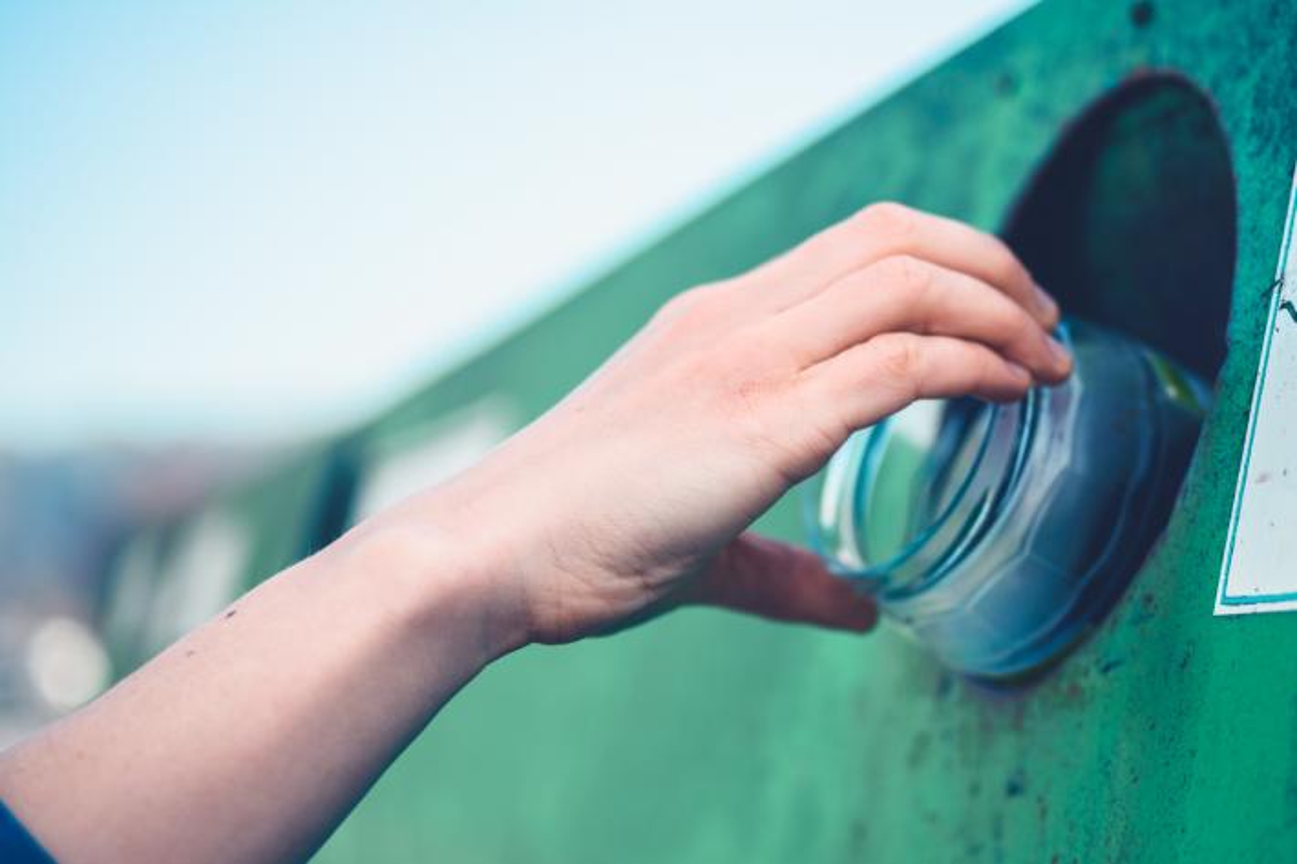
(1) teleop here, will the transparent glass container near <1012, 505> fit between the pads at 1 inch open?
Solution: No
(2) Work out how far the transparent glass container near <1012, 505> is from the camera's viewpoint.
Solution: Roughly 19.9 inches
